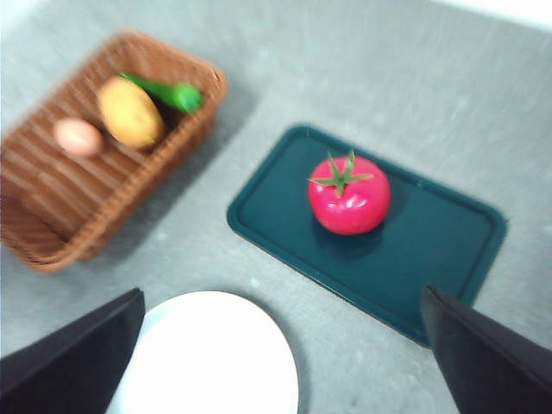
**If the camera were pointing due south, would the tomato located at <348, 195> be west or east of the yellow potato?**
West.

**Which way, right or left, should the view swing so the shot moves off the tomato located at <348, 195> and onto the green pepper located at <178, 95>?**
Left.

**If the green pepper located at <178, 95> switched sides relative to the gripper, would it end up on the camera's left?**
No.

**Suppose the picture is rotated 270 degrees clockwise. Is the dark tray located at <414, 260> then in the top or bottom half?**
Top.

